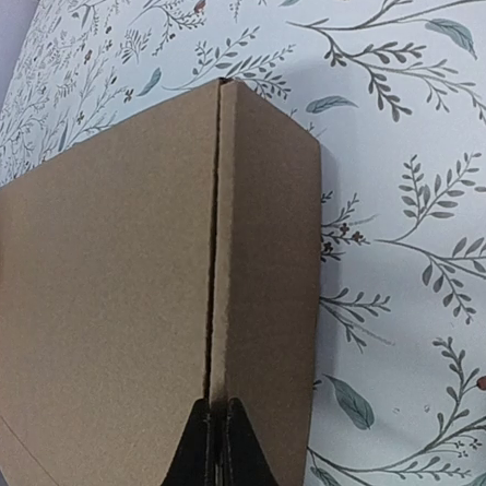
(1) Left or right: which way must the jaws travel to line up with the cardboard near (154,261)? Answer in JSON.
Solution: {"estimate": "left"}
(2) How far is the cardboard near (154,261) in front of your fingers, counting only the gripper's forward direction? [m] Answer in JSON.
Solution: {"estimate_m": 0.039}
